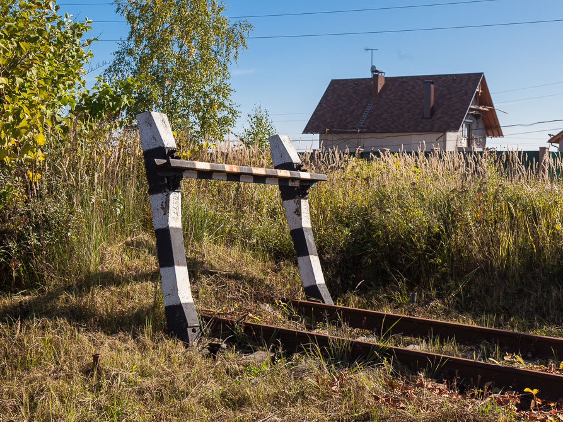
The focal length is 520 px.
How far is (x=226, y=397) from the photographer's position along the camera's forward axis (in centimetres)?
338

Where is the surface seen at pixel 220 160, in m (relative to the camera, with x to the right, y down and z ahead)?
(-1.06, -0.89, 9.18)

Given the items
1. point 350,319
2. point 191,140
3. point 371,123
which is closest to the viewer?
point 350,319

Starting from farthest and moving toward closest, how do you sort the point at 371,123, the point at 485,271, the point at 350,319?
the point at 371,123
the point at 485,271
the point at 350,319

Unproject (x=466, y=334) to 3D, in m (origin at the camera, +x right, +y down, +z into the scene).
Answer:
(1.56, 1.04, 4.46)

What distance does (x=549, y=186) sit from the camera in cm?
717

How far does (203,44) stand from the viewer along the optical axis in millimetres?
21488

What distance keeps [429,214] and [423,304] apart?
4.40 ft

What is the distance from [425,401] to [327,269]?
370 centimetres

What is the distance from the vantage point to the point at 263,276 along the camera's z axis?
6372 mm

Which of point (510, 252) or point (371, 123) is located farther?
point (371, 123)

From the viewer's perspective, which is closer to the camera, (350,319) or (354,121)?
(350,319)

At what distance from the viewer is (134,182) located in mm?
7228

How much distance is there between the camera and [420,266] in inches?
258

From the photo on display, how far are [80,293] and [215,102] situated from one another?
1633 centimetres

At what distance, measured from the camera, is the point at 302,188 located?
5781 mm

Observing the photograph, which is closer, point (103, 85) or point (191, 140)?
point (103, 85)

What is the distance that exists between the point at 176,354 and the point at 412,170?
18.5 feet

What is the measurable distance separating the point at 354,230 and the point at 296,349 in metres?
3.13

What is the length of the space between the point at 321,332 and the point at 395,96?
117 feet

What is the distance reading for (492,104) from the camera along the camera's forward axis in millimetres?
40738

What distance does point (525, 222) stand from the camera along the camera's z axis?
654cm

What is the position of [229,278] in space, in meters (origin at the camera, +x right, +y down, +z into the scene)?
(-0.59, 0.77, 5.98)
